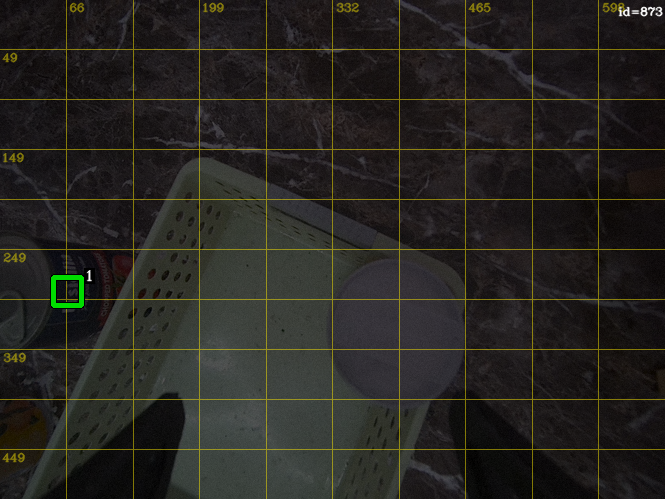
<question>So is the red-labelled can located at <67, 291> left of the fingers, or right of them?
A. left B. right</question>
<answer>A</answer>
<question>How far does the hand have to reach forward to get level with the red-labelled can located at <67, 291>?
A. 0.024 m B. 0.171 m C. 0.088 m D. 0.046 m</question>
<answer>C</answer>
